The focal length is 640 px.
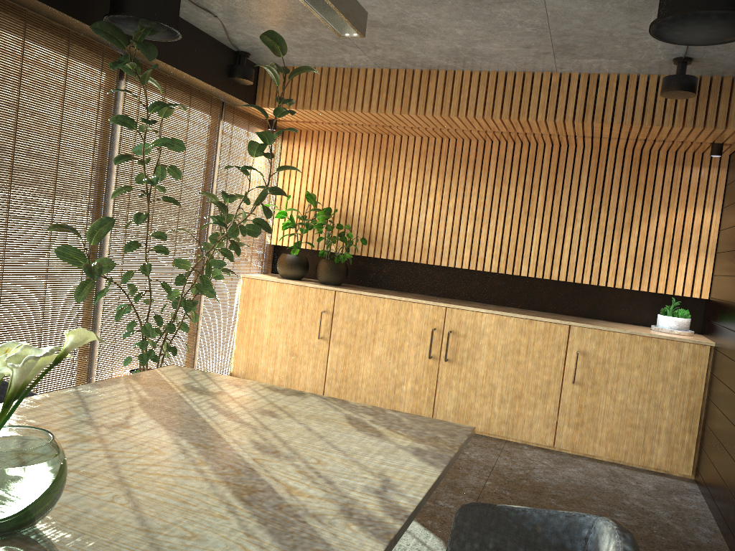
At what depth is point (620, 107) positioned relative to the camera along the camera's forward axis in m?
5.48

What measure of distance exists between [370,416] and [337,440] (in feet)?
1.52

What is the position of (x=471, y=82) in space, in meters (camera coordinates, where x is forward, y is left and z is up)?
(5.90, -0.97, 1.79)

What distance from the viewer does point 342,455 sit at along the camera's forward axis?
254 cm

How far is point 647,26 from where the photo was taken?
4.38 metres

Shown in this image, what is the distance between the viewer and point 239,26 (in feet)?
17.9

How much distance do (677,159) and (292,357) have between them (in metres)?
4.51

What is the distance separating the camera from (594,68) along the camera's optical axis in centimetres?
542

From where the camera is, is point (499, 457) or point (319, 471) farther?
point (499, 457)

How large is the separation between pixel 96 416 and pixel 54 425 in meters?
0.20

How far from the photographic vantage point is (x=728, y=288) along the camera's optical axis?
5.47 metres

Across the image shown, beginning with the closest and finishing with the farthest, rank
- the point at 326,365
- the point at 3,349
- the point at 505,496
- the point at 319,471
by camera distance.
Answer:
the point at 3,349, the point at 319,471, the point at 505,496, the point at 326,365

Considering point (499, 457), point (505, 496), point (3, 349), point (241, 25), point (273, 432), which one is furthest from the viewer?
point (499, 457)

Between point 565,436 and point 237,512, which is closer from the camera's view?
point 237,512

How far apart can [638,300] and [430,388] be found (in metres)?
2.37

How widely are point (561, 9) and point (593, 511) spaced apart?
360cm

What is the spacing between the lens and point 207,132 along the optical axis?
6352mm

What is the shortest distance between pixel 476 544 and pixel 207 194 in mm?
4593

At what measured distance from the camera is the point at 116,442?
239 cm

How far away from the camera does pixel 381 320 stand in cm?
677

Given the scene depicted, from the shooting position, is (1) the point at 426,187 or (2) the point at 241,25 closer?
(2) the point at 241,25

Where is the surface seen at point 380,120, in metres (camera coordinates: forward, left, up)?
(6.61, -0.14, 1.61)

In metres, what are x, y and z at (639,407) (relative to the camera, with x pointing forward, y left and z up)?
(5.93, -2.53, -1.23)
